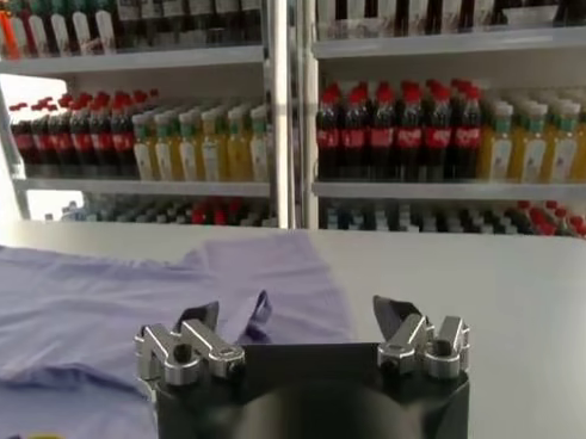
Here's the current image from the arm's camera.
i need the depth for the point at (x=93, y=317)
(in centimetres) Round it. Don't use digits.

Forty centimetres.

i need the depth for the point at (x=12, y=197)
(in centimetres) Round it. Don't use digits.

Two hundred eleven centimetres.

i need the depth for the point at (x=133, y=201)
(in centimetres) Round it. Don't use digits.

One hundred forty-four centimetres.

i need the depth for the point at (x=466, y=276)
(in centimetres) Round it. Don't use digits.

Forty-five centimetres.

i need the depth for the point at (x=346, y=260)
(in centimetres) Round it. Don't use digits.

Forty-nine centimetres.

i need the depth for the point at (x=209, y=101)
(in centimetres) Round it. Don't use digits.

One hundred thirty-three centimetres.

